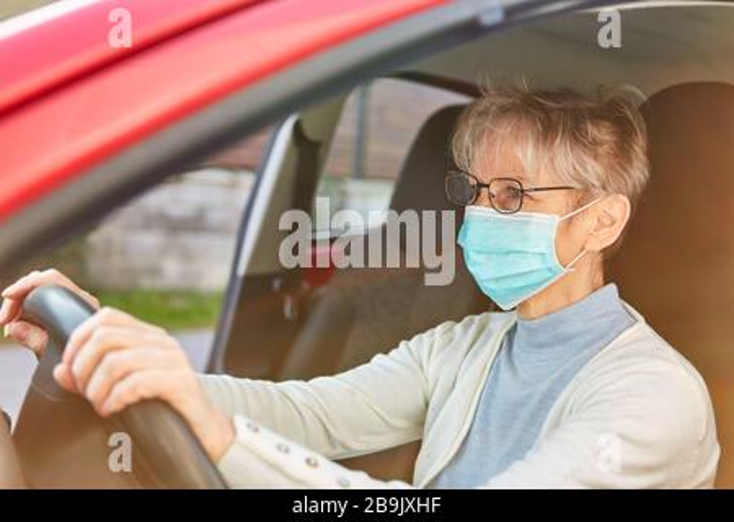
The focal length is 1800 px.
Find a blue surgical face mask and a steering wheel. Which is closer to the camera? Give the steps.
Blue surgical face mask: pixel (512, 252), depth ≈ 188.8 cm
Steering wheel: pixel (136, 420), depth ≈ 159.4 cm
Depths: 159.4 < 188.8
Closer to the camera: steering wheel
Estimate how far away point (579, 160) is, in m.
1.925
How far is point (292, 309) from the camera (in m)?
2.819
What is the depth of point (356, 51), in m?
1.558
